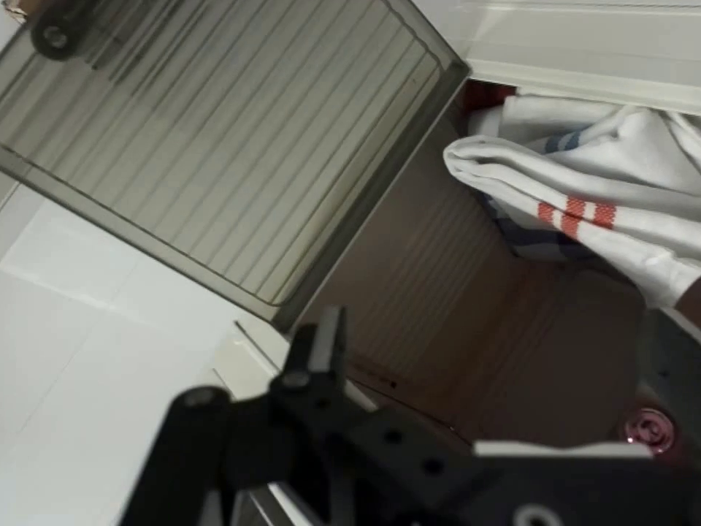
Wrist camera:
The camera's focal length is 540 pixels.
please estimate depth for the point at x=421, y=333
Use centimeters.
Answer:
46.8
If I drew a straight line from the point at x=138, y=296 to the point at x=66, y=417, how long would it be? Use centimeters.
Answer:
30.6
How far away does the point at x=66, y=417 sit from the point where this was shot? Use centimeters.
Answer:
124.1
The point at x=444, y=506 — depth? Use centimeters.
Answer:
7.6
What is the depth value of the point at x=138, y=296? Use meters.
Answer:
1.257
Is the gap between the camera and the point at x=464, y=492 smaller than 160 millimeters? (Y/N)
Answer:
Y
